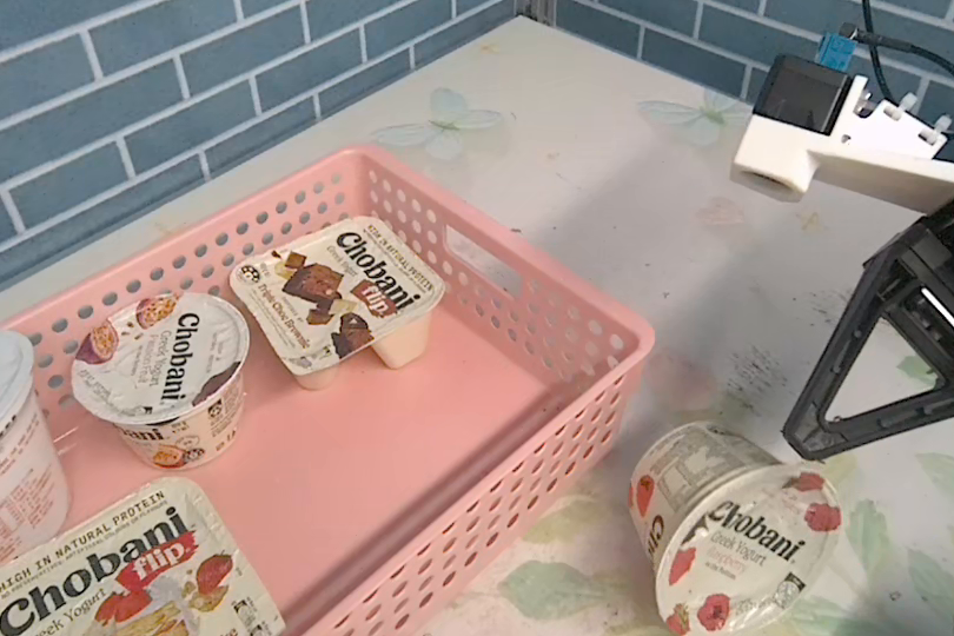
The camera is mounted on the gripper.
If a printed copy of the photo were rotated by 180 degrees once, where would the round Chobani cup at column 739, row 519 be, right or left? left
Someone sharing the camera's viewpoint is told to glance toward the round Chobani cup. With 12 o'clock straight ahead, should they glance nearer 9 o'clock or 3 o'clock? 3 o'clock
